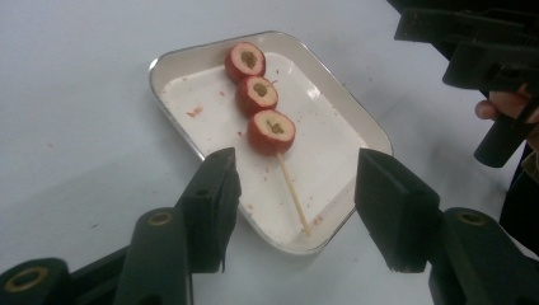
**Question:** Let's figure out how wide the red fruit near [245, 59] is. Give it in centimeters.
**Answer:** Around 2.9 centimeters across.

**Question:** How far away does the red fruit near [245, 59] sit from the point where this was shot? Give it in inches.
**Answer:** Looks like 8.0 inches.

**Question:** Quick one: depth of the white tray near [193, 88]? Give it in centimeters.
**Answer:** 18.9 centimeters, roughly.

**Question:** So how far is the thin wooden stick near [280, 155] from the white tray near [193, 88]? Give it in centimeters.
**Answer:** About 7.5 centimeters apart.

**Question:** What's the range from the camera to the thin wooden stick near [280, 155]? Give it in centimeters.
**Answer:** 17.8 centimeters.

